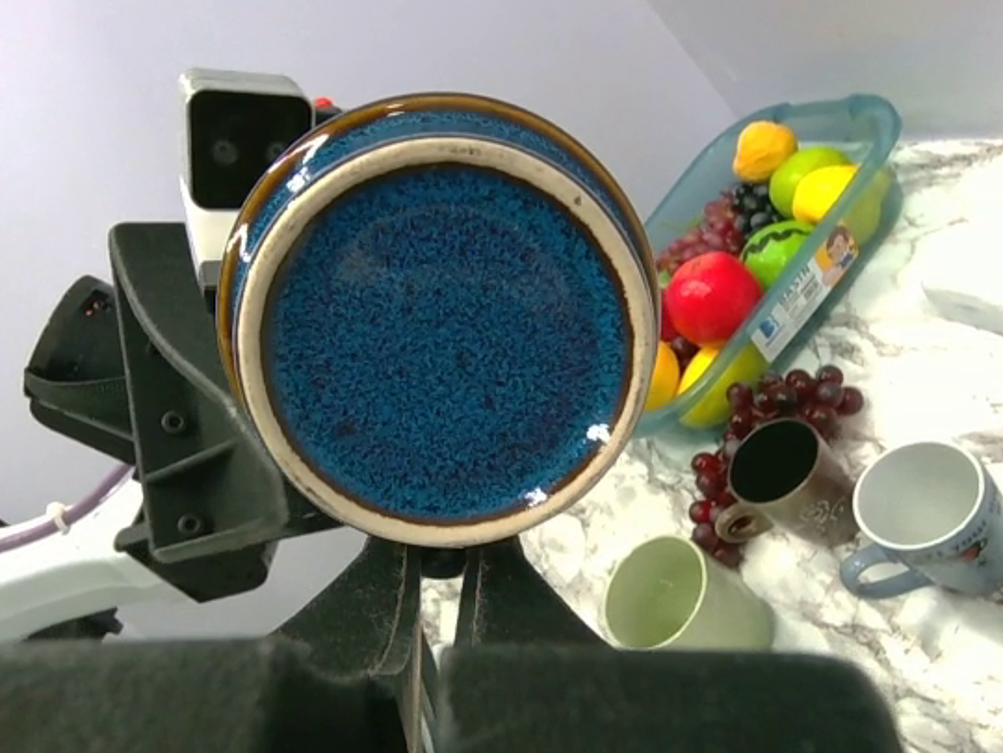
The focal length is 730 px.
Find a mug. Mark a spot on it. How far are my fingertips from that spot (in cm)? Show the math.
Where the fingertips would meet: at (456, 509), depth ≈ 14.9 cm
Mug: at (929, 506), depth ≈ 42.9 cm
Ahead = object depth − fingertip depth = 42.9 − 14.9 = 28.0 cm
Right of the fingertips ≈ 27.0 cm
Down from the fingertips ≈ 3.6 cm
Total distance = √(ahead² + right² + down²) = √(28.0² + 27.0² + 3.6²) = 39.1 cm
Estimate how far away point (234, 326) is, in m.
0.097
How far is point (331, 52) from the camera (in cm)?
72.0
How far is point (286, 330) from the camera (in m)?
0.097
